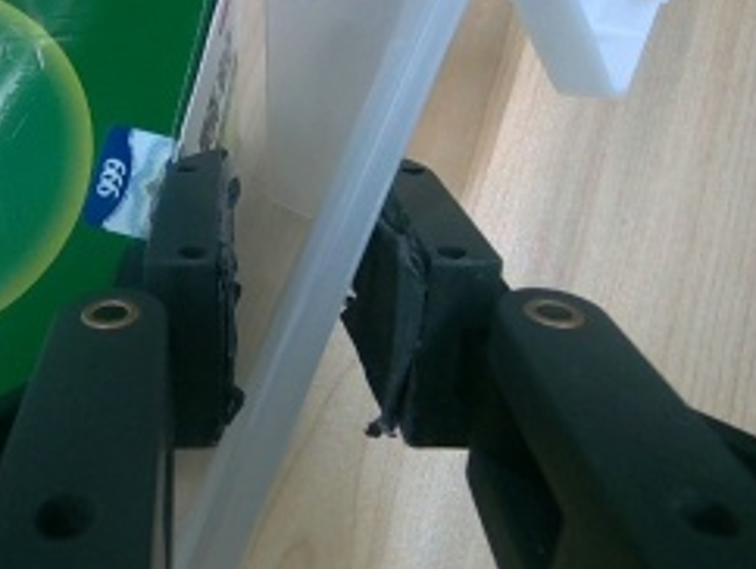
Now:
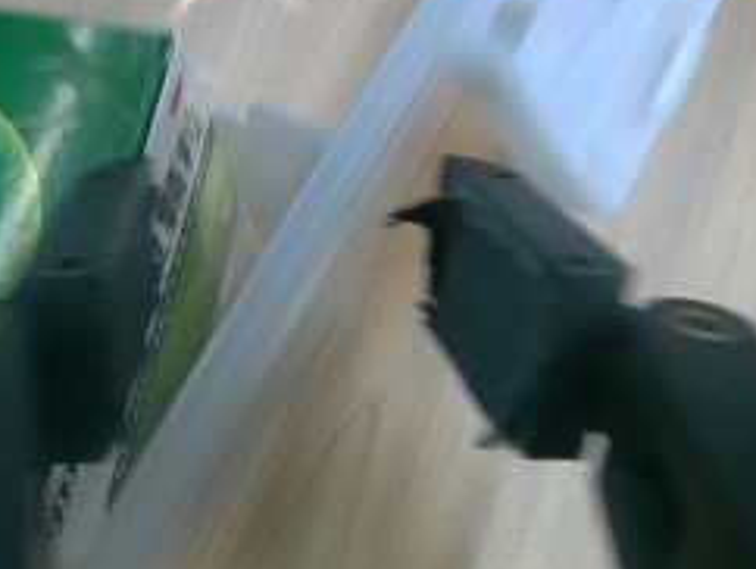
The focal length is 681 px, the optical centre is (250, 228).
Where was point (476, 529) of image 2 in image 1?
hidden
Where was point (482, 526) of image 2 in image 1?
hidden
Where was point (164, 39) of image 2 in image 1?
out of view
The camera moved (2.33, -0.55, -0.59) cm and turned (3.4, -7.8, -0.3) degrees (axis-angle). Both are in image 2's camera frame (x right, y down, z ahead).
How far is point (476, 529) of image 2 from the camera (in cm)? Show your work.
In image 1: hidden, so can't triangulate
Depth by eye ≈ 15.3 cm
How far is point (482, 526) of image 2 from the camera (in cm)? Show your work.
In image 1: hidden, so can't triangulate
Depth by eye ≈ 15.3 cm
